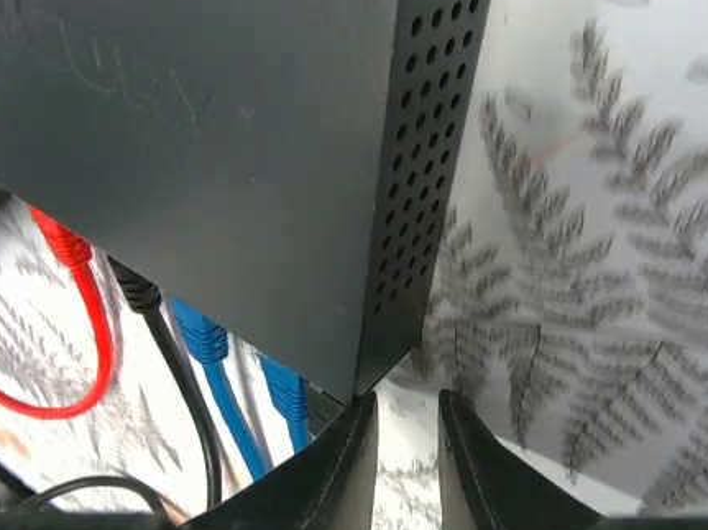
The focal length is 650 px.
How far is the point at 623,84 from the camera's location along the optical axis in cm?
9.1

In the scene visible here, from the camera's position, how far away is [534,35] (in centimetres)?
9.6

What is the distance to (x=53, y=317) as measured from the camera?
273 millimetres

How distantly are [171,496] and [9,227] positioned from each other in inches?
5.40

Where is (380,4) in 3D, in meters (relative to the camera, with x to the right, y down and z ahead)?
(0.004, -0.033, 0.084)

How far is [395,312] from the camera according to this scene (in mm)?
124

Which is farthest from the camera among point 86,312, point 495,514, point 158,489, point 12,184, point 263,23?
point 158,489

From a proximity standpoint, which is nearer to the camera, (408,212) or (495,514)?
(495,514)

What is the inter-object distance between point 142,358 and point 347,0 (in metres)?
0.18

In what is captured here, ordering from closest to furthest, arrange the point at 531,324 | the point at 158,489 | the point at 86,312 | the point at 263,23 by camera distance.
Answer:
the point at 263,23
the point at 531,324
the point at 86,312
the point at 158,489

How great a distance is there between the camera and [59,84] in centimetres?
13.8

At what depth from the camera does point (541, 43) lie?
0.10 m

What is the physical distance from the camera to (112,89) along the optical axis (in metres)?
0.13

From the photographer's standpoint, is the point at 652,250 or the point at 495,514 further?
the point at 652,250

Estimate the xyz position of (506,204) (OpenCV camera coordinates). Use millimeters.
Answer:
(27, -11, 112)

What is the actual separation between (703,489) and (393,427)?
77 mm

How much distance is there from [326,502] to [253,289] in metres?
0.06

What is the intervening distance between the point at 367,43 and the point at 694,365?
0.242 ft

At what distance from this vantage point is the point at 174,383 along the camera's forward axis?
23.3 cm

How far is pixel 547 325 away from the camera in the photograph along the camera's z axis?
11.9cm

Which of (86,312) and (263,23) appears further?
(86,312)

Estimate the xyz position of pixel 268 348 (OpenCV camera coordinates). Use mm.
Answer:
(-18, 18, 136)

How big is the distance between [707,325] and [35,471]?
0.46 m
